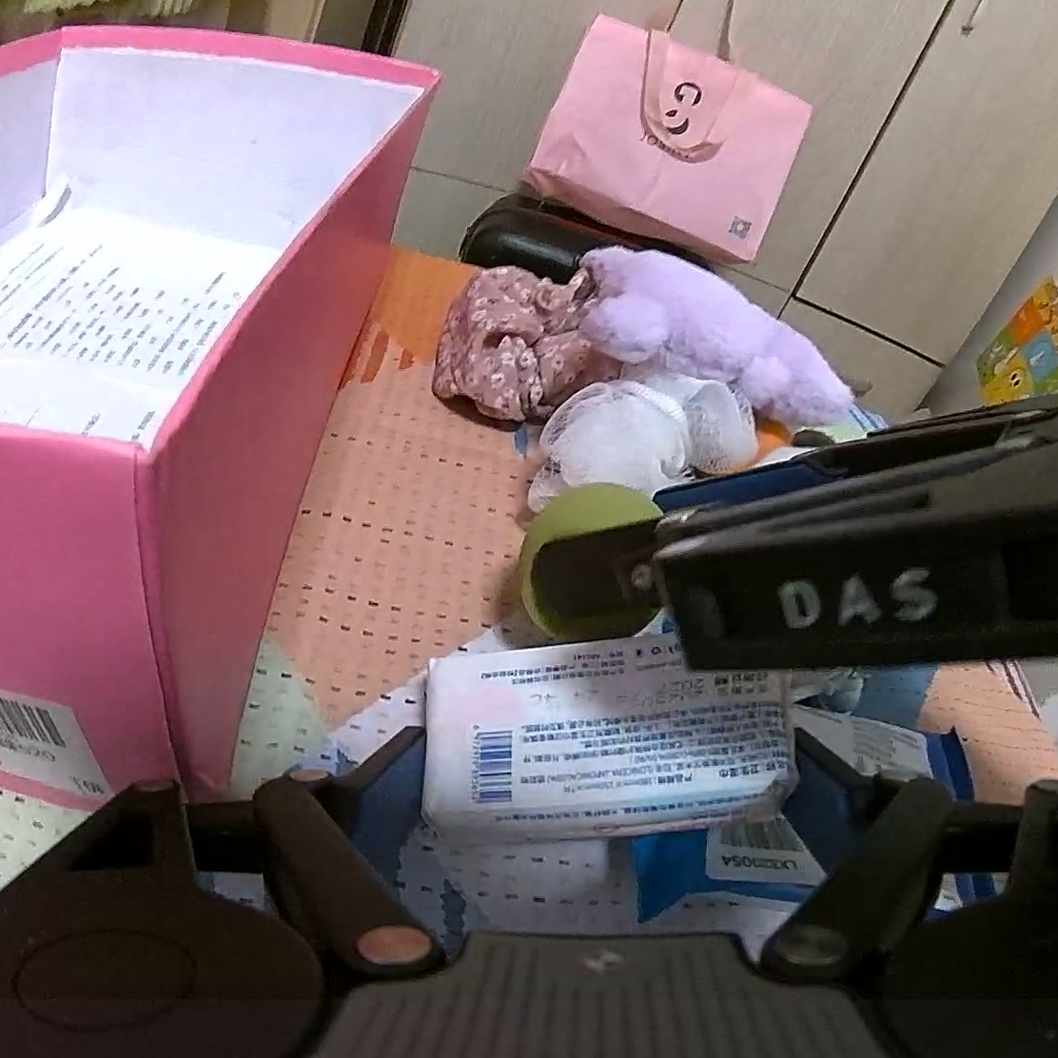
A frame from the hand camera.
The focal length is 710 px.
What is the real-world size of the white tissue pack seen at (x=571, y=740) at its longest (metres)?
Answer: It measures roughly 0.073 metres.
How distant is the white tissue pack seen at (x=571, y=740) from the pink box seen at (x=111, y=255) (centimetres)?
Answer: Around 30.9 centimetres.
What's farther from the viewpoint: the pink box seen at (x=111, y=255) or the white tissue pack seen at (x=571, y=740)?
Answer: The pink box lies farther out.
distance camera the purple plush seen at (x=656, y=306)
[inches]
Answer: It's roughly 8.6 inches from the lens.
